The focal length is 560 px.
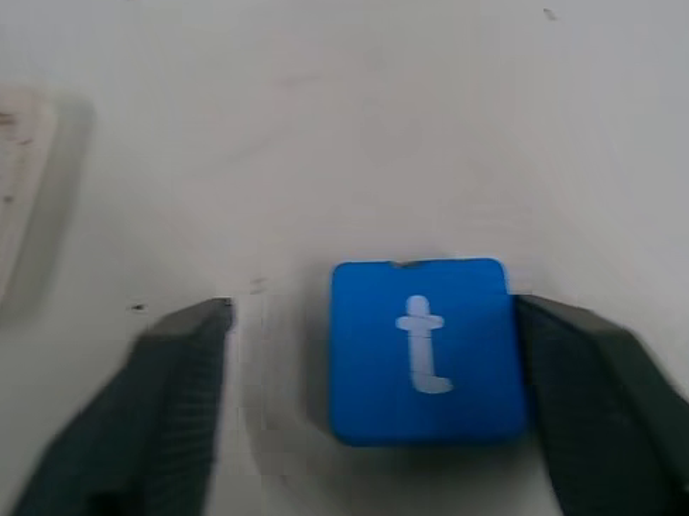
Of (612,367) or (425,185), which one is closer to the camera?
(612,367)

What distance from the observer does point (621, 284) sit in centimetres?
11.1

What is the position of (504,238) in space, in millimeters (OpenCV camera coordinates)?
(34, -4, 117)

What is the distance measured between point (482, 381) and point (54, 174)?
0.337 ft

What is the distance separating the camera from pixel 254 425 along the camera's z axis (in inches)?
3.98

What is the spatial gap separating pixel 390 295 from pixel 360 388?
18mm

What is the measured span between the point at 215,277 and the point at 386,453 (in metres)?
0.049

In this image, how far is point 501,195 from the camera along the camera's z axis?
0.121 m

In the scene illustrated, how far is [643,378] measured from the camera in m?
0.069

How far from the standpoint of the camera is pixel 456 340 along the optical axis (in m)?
0.097

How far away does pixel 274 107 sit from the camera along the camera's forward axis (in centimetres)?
13.5

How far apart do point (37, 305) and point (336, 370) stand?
64 mm

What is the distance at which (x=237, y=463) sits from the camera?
3.84 inches

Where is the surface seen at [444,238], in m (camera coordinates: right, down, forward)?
(0.021, -0.004, 0.117)

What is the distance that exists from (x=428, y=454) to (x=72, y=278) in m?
0.079

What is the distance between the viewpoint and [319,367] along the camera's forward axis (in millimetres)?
106

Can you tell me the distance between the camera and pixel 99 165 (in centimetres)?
12.7

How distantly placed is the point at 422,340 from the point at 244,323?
0.036 meters

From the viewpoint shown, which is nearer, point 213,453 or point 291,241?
point 213,453

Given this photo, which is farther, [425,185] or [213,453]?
[425,185]

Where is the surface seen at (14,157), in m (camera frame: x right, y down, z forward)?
(-0.074, -0.023, 0.124)
